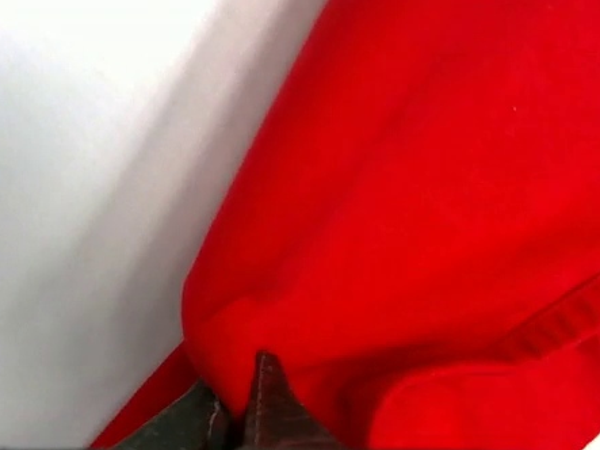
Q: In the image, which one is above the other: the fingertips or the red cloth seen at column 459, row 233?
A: The red cloth seen at column 459, row 233 appears above the fingertips in the image.
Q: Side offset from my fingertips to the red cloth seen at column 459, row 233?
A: That's 6.2 centimetres right.
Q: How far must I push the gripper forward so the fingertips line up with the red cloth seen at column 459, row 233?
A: About 3.5 centimetres, forward only.
